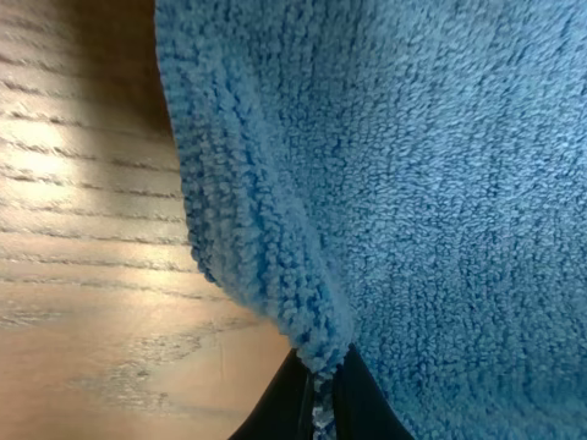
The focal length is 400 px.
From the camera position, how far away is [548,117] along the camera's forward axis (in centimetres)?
11.0

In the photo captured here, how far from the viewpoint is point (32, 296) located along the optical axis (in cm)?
10.6

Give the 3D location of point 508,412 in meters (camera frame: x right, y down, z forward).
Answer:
(0.073, 0.066, 0.130)

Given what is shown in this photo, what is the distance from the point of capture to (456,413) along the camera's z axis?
127mm

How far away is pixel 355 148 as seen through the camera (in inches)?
3.97

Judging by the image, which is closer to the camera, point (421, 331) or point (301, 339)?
point (301, 339)

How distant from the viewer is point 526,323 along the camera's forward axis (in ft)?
0.42

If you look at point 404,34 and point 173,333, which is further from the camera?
point 173,333

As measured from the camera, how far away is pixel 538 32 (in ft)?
0.33

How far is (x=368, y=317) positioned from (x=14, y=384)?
0.11 metres

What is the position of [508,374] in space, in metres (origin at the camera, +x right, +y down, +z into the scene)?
(0.073, 0.053, 0.129)

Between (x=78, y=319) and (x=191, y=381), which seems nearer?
(x=78, y=319)

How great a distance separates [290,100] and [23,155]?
58 mm

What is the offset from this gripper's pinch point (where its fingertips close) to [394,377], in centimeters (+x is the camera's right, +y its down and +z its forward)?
(2.6, 1.5, 2.7)

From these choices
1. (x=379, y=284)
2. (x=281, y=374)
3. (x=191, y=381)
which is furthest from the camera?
(x=191, y=381)

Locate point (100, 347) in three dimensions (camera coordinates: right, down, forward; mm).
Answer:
(-58, 38, 123)

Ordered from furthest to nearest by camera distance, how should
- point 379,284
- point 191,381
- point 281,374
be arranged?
point 191,381 > point 379,284 > point 281,374

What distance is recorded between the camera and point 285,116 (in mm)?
94

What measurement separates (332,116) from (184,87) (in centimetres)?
3.5

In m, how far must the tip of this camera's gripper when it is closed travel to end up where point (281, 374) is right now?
0.02

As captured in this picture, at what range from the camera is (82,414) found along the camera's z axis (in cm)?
13.7

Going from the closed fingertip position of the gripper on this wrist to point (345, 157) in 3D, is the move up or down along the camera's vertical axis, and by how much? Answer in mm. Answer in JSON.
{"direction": "up", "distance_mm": 50}

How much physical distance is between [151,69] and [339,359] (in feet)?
0.23

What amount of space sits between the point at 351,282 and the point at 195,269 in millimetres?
45

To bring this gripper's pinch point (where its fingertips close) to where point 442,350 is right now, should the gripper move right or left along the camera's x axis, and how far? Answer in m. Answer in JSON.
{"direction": "right", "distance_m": 0.042}

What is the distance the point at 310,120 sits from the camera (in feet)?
0.32

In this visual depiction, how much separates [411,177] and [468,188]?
20 mm
